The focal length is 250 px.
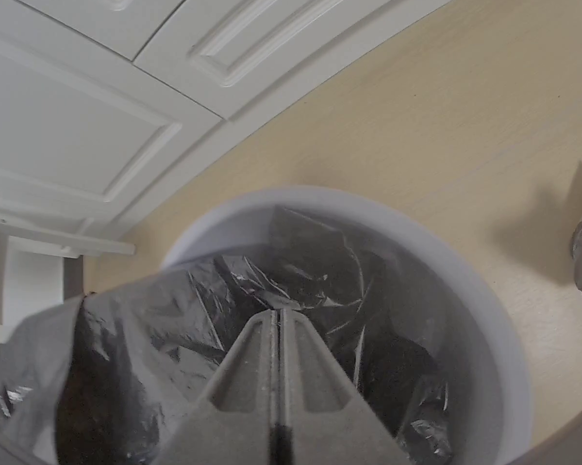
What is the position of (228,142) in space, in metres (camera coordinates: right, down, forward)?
(-0.122, -0.175, 0.460)

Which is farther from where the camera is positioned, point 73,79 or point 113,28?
point 73,79

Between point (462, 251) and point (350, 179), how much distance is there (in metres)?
0.179

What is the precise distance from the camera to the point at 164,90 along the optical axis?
293 millimetres

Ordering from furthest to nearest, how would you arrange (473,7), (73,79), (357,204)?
(473,7)
(73,79)
(357,204)

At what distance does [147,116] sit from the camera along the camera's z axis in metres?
0.326

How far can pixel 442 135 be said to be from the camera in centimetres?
28.9

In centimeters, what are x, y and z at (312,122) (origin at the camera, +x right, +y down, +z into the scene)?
(3.9, -18.4, 39.6)

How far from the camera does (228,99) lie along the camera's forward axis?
351 mm

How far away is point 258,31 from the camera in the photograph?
25.6 centimetres

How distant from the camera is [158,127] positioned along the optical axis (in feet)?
1.169

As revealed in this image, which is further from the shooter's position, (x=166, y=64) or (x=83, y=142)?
(x=83, y=142)

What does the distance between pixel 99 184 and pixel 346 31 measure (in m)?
0.550

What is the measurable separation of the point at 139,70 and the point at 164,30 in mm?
67

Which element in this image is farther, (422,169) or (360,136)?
(360,136)

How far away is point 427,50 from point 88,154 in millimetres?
602

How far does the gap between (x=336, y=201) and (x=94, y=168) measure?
1.613 feet

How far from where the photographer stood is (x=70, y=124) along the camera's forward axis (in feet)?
0.901

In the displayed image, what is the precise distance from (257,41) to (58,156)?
1.297 feet

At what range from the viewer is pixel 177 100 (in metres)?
0.319

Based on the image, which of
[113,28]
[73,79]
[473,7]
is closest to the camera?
[113,28]

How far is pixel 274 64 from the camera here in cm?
31.4

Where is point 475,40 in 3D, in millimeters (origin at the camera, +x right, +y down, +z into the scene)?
(288, -269, 257)
